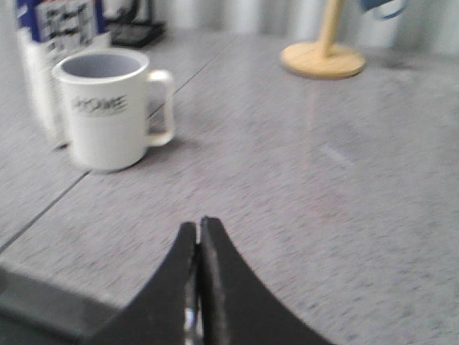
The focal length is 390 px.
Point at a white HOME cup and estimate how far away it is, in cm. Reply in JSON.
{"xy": [103, 83], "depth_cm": 33.5}
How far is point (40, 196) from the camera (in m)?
0.357
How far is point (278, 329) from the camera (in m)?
0.064
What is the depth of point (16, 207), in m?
0.344
